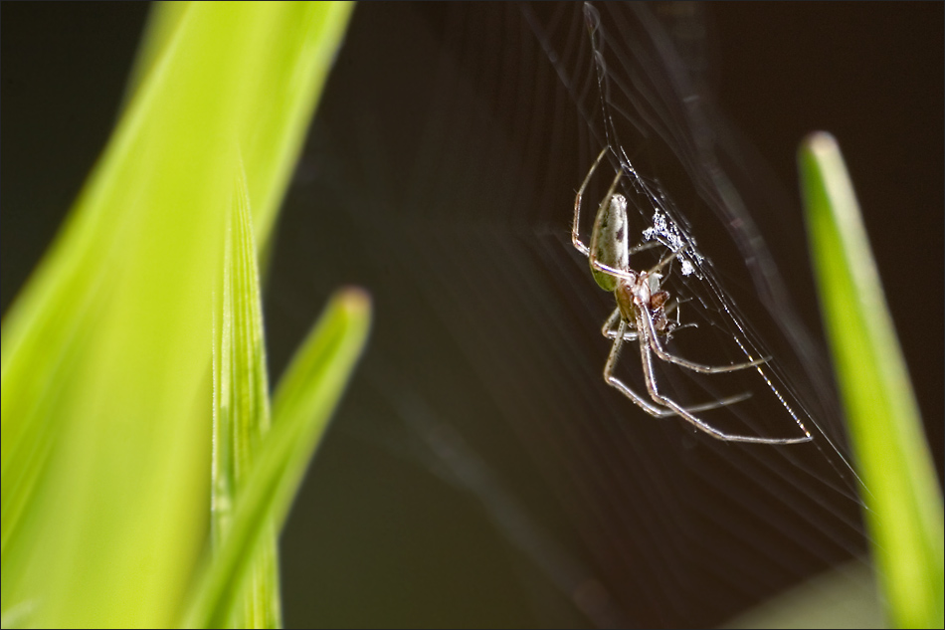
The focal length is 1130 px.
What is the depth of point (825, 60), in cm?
8.7
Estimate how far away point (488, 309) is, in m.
0.098
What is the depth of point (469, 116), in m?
0.080
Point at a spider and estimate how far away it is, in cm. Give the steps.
Location: (645, 313)
Edge pixels: (579, 189), (716, 438)
Span in the image = sqrt((716 - 579)**2 + (438 - 189)**2) = 284 px
Actual span ~ 1.9 cm
Distance from the camera = focal length * actual span / span in the image = 1130 * 1.9 / 284 = 7.6 cm
